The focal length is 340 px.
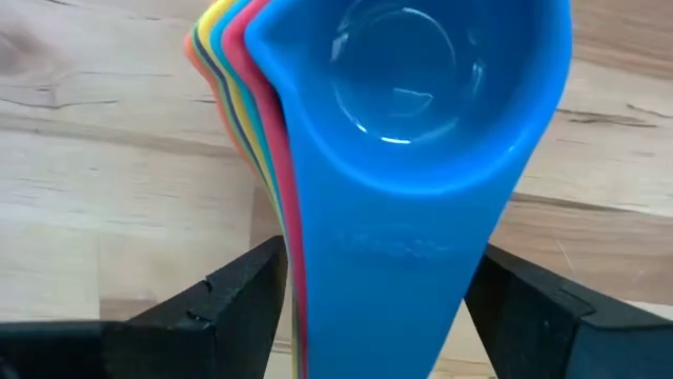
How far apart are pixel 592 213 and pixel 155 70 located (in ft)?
0.644

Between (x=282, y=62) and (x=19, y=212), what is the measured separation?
0.149m

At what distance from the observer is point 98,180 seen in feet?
0.455

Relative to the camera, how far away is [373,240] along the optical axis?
72 mm

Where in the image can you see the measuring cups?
(405,117)

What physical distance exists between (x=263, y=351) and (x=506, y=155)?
0.235ft

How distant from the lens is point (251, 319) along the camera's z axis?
0.244 feet

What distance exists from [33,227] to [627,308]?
201mm

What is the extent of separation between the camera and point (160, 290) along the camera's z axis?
0.154 meters

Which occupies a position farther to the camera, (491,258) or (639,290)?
(639,290)

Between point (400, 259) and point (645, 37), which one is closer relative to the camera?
point (400, 259)

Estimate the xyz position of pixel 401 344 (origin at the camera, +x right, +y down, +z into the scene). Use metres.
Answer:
(0.015, 0.038, 0.085)

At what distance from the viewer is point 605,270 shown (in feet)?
0.537

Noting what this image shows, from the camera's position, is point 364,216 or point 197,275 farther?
point 197,275

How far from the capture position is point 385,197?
6.8 centimetres

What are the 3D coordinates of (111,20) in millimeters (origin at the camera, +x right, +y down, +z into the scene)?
(-84, -62, 123)

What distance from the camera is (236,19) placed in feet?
0.206

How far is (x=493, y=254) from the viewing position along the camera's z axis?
0.293 ft
